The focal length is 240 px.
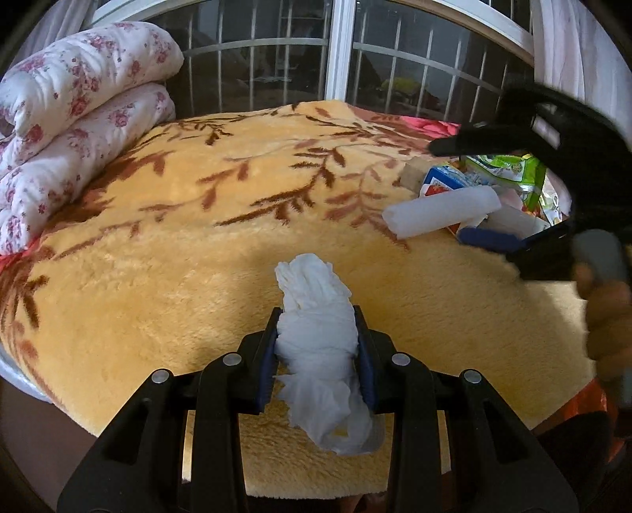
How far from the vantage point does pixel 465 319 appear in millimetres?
128

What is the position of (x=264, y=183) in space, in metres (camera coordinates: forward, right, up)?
(0.257, -0.059, 0.081)

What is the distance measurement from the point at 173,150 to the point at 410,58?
0.727 meters

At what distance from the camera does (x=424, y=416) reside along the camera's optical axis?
0.051 meters

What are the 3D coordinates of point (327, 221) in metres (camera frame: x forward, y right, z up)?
(0.219, 0.008, 0.032)

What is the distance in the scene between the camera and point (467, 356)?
109mm

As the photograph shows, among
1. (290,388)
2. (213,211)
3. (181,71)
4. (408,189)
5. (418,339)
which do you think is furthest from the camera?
(181,71)

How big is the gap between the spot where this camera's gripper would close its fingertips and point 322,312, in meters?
0.038

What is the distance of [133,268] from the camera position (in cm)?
13.5

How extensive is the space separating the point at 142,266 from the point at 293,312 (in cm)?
11.9

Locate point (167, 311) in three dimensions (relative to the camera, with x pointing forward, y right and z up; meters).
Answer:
(0.115, -0.084, -0.031)

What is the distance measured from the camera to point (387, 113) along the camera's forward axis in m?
0.679

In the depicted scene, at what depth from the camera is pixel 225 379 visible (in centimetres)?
6.6

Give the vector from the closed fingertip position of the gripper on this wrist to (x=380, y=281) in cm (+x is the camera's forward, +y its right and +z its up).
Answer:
(2.1, 4.0, 1.9)

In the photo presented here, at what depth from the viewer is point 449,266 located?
0.549 feet

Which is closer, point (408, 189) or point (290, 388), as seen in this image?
point (290, 388)

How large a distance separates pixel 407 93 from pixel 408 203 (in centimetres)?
68.4

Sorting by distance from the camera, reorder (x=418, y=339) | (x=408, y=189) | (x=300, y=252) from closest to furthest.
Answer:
1. (x=418, y=339)
2. (x=300, y=252)
3. (x=408, y=189)

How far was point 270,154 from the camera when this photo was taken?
31.1 cm

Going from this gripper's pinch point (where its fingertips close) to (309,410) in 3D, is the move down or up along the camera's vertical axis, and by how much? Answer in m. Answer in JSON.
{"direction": "down", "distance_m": 0.021}

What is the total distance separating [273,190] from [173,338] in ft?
0.609

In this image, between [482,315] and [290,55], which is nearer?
[482,315]

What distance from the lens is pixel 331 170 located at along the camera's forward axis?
294mm

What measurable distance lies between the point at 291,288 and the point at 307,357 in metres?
0.031

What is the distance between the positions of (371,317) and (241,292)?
0.074 meters

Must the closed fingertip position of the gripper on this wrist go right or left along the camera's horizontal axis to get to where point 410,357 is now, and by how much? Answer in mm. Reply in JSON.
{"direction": "right", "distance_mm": 33}
